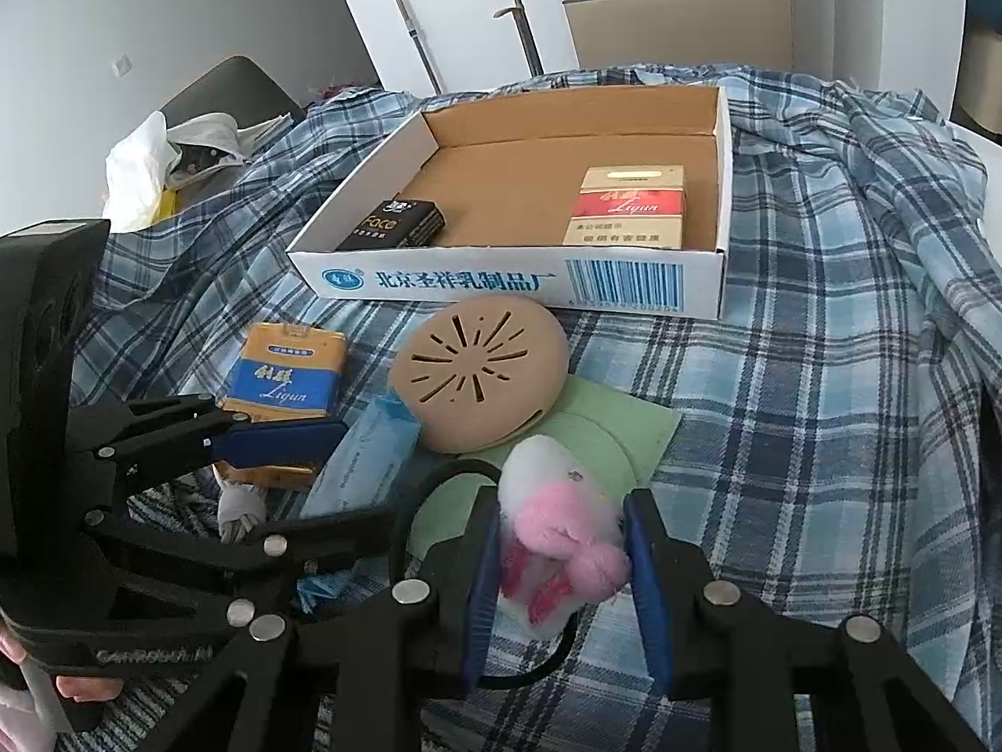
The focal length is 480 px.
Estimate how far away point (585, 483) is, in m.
0.11
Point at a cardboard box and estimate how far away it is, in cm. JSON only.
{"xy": [501, 167], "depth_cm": 32.4}
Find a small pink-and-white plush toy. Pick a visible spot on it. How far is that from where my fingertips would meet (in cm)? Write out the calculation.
Where the fingertips would meet: pixel (563, 510), depth ~ 12.9 cm
Small pink-and-white plush toy: pixel (562, 549), depth ~ 9.6 cm
Forward = object depth - fingertip depth = 9.6 - 12.9 = -3.3 cm
Right of the fingertips ~ 0.0 cm
Down from the fingertips ~ -0.1 cm
Distance = sqrt(forward**2 + right**2 + down**2) = sqrt((-3.3)**2 + 0.0**2 + (-0.1)**2) = 3.3 cm
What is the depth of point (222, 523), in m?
0.16
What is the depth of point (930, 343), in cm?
16.2
